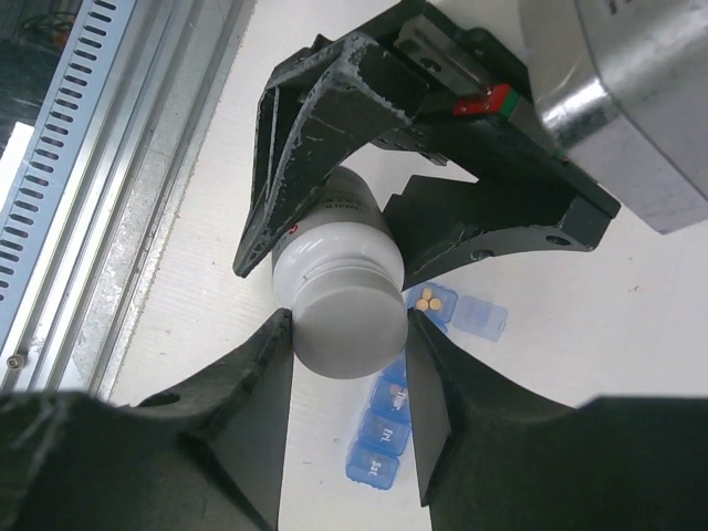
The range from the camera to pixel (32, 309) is 0.34 m.
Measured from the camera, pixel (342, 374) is 0.15 m away.
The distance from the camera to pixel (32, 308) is 0.34 m.
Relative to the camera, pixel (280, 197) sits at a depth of 0.15 m.
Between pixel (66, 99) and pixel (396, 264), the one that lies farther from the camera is pixel (66, 99).
